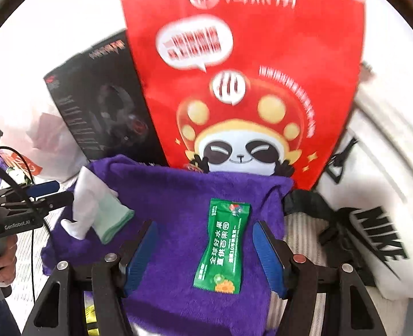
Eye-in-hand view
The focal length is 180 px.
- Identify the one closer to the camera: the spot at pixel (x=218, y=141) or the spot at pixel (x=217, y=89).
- Closer: the spot at pixel (x=217, y=89)
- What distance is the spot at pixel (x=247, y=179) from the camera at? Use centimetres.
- Roughly 21.7 centimeters from the viewpoint.
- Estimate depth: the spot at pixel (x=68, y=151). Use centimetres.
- It's 29.7 centimeters away.
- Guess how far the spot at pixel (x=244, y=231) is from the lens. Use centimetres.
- Maybe 21.4 centimeters.
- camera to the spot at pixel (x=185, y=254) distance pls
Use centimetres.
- 20.4 centimeters.
